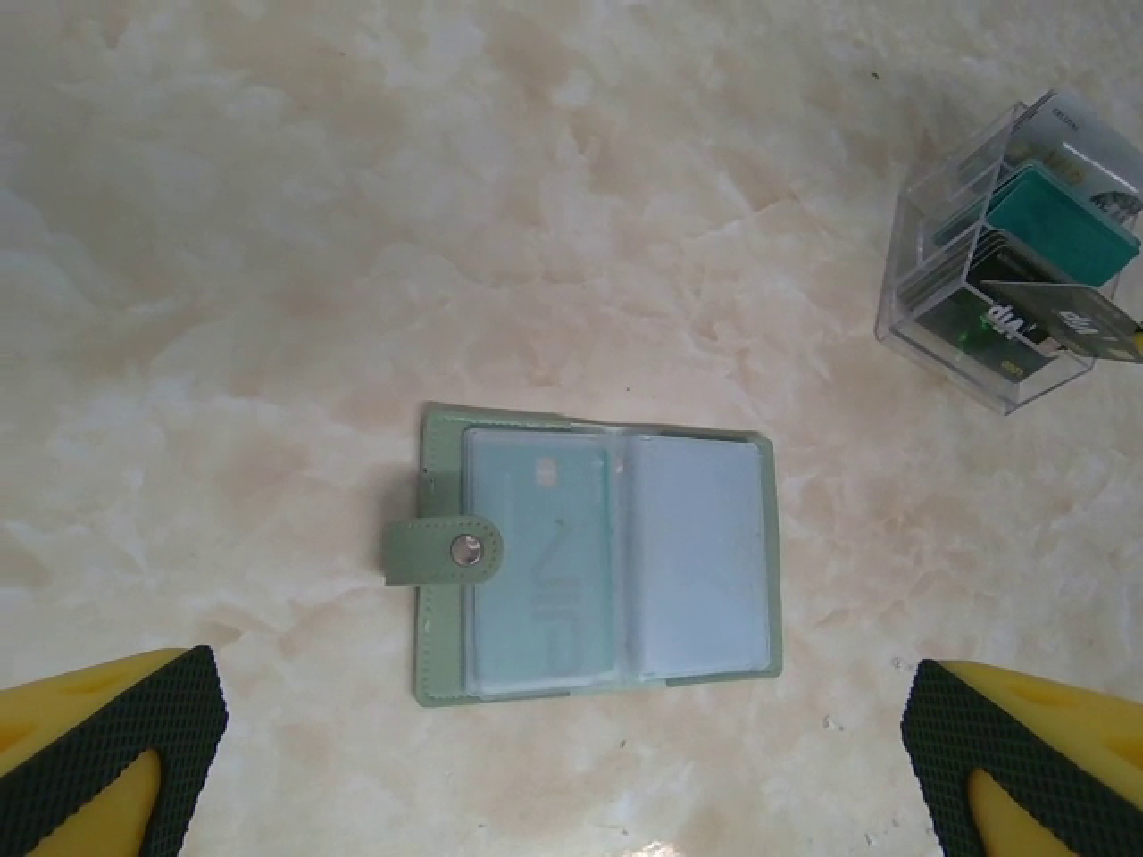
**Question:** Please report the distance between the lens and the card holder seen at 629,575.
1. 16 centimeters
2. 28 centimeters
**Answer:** 2. 28 centimeters

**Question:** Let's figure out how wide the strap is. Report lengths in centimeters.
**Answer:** 2 centimeters

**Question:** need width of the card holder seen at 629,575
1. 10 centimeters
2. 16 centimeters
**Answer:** 1. 10 centimeters

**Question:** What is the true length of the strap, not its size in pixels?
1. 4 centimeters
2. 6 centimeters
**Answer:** 1. 4 centimeters

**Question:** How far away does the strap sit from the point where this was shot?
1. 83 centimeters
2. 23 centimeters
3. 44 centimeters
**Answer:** 2. 23 centimeters

